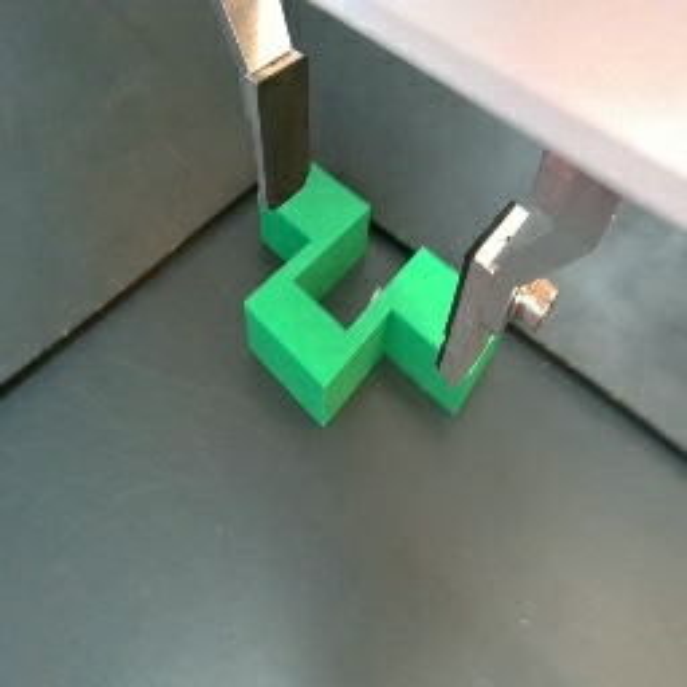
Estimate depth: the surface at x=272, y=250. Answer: 29.4 cm
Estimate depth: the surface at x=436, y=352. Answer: 22.5 cm
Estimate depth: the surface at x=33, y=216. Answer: 23.1 cm
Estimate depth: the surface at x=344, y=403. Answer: 23.9 cm
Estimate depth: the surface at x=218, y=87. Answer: 29.8 cm
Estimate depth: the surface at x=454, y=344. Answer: 12.8 cm
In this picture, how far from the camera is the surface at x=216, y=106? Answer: 29.7 cm
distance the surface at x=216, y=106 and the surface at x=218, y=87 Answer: 1.1 cm
